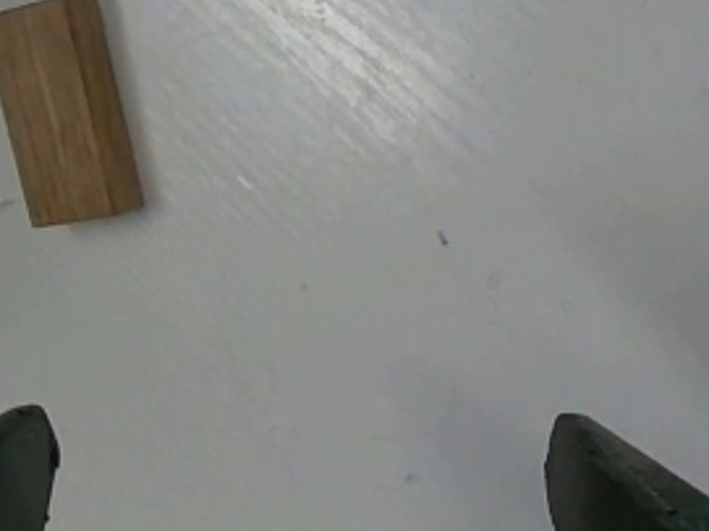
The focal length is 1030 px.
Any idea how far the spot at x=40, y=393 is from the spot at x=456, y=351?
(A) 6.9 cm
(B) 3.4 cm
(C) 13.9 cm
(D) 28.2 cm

(C) 13.9 cm

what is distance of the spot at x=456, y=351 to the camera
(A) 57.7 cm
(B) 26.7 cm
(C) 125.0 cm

(B) 26.7 cm

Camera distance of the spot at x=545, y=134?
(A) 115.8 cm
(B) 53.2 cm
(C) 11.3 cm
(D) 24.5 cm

(D) 24.5 cm

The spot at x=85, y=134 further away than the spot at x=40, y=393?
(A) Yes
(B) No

(B) No

